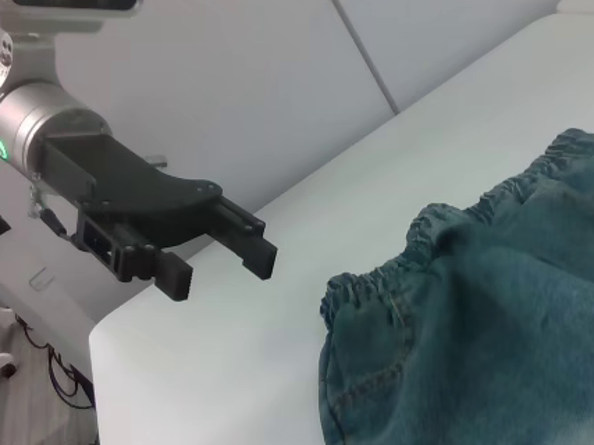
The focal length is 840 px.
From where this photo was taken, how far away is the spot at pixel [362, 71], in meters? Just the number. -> 0.930
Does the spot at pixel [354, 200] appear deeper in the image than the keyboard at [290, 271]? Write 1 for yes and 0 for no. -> no keyboard in this image
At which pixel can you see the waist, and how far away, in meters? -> [423, 241], 0.601m
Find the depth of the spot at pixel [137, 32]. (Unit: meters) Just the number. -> 0.846
